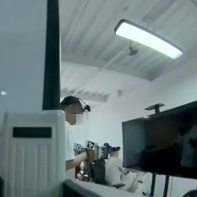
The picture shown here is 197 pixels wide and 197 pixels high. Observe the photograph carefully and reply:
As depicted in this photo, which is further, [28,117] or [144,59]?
[144,59]

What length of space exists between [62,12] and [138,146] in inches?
84.78

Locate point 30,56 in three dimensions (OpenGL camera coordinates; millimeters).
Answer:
(-88, 62, -157)

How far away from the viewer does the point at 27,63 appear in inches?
5.97

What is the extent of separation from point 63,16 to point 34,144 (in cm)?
196.4

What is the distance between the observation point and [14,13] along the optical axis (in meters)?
0.175

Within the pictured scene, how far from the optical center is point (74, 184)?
8.7 centimetres

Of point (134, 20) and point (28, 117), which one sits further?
point (134, 20)

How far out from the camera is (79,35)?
80.12 inches

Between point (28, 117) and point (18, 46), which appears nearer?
point (28, 117)

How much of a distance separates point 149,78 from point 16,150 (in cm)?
366.4

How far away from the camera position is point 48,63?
0.163m

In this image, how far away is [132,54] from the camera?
81.12 inches

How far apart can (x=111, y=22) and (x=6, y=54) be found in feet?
6.785

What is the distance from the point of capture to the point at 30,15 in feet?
0.606

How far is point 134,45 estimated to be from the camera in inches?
81.10

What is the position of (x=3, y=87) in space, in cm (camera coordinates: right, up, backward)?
(-11.3, 1.7, -12.8)
